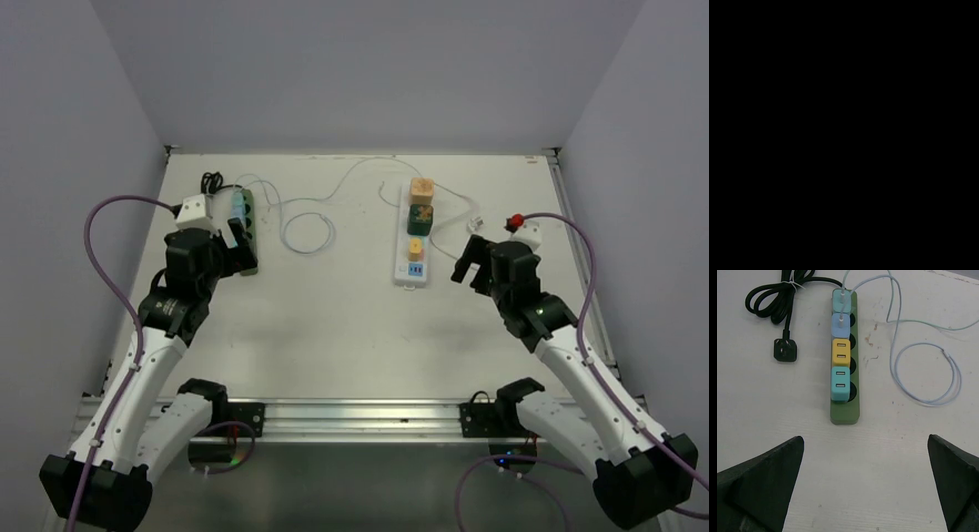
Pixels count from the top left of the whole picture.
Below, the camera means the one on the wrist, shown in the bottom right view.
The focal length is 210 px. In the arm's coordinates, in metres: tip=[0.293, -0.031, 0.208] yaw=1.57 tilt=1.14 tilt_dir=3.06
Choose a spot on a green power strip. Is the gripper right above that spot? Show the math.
Green power strip: pixel (845, 416)
Going straight down, the gripper lands at: (848, 453)
Gap right in the image ≈ -0.008 m
Gap up in the image ≈ 0.054 m
Image right, in the arm's axes = (cos(yaw), sin(yaw)) = (cos(1.57), sin(1.57)) = (0.001, 1.000)
Image up, in the arm's axes = (-sin(yaw), cos(yaw)) = (-1.000, 0.001)
Move = gap right × image right + gap up × image up = -0.008 × (0.001, 1.000) + 0.054 × (-1.000, 0.001) = (-0.054, -0.008) m
New position = tip + move = (0.293, -0.031) + (-0.054, -0.008) = (0.239, -0.039) m
Distance to move = √((-0.054)² + (-0.008)²) = 0.055 m
Lined up (within 0.02 m)? 0.055 ≥ 0.02, so no
